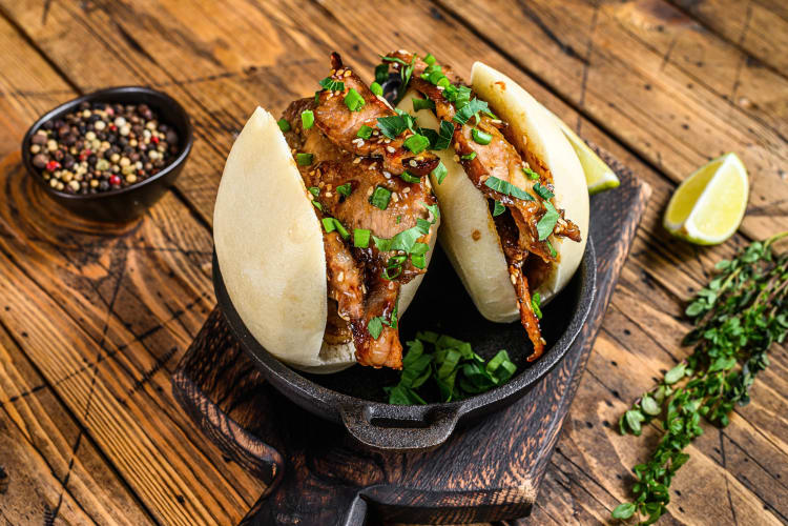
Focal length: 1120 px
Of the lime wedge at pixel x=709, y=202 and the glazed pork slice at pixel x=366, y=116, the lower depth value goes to the glazed pork slice.
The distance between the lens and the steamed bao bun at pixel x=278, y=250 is forty centimetres.
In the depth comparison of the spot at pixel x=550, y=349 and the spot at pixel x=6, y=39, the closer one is the spot at pixel x=550, y=349.
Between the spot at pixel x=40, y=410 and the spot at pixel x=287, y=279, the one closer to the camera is the spot at pixel x=287, y=279.
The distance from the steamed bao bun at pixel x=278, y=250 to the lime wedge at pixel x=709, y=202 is twenty-six centimetres.
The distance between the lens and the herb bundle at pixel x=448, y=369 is forty-six centimetres.
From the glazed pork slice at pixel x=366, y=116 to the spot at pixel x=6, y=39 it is thirty-one centimetres.
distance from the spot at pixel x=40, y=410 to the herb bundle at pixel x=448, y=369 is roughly eighteen centimetres
